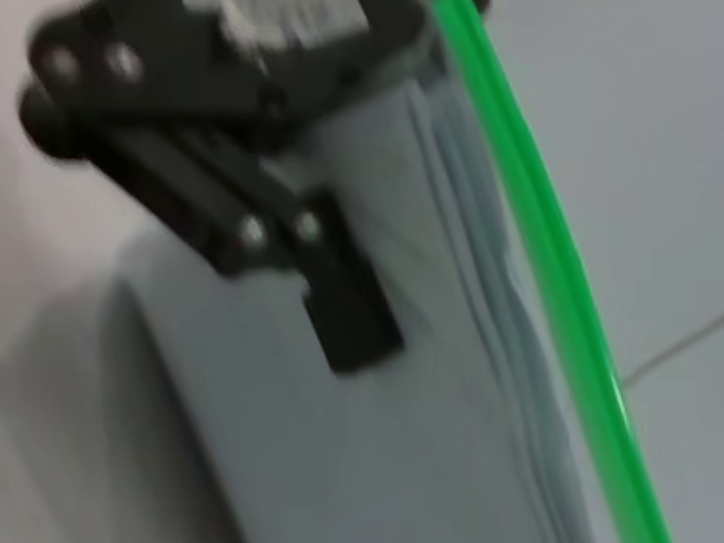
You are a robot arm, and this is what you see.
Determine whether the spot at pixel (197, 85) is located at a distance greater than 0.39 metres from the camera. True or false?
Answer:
False.
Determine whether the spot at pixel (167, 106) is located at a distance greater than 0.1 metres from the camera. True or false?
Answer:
True.
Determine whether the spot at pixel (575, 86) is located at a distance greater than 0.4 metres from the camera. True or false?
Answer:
True.
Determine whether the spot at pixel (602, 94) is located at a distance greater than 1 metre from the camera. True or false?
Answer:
False.
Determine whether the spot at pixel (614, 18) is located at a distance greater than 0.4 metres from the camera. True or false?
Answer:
True.
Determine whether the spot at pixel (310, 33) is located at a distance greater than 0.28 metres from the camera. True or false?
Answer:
False.
